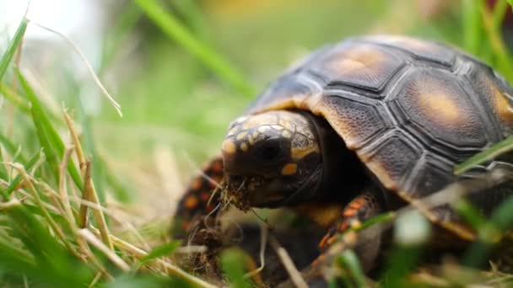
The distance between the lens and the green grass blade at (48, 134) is 22.3 cm.
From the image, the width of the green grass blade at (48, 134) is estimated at 0.5 cm.
